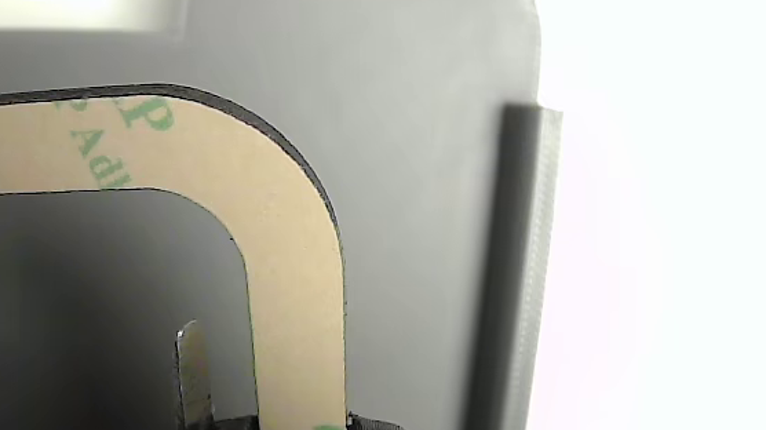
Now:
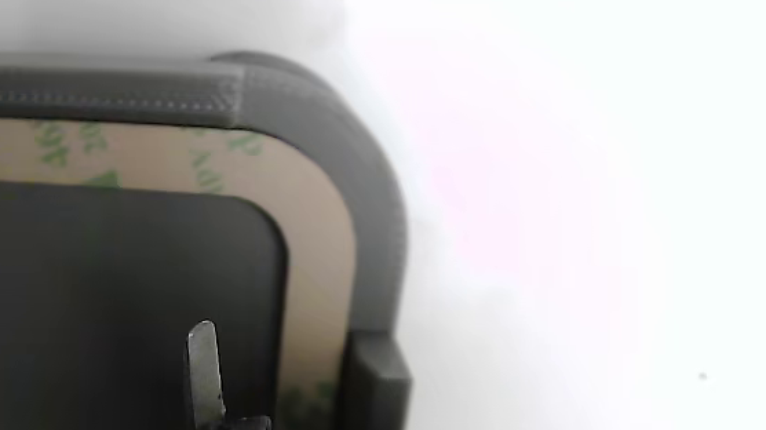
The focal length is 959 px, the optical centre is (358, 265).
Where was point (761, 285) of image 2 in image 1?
out of view
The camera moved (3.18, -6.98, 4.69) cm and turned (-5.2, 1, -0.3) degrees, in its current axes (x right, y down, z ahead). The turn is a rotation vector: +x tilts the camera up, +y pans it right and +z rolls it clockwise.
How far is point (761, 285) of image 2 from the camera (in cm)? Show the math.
In image 1: out of view, so can't triangulate
Estimated depth ≈ 23.6 cm
